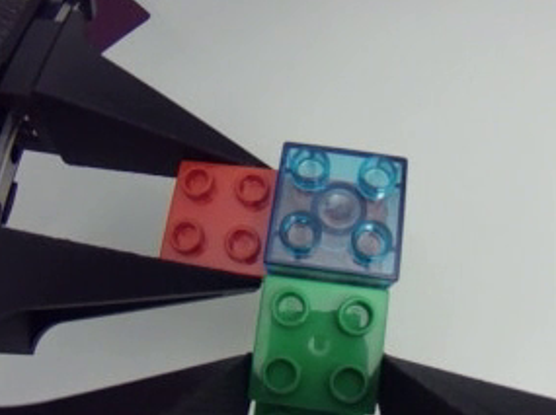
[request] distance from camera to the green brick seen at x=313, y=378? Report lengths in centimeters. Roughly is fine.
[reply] 10
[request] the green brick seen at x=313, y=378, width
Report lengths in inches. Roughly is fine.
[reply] 1
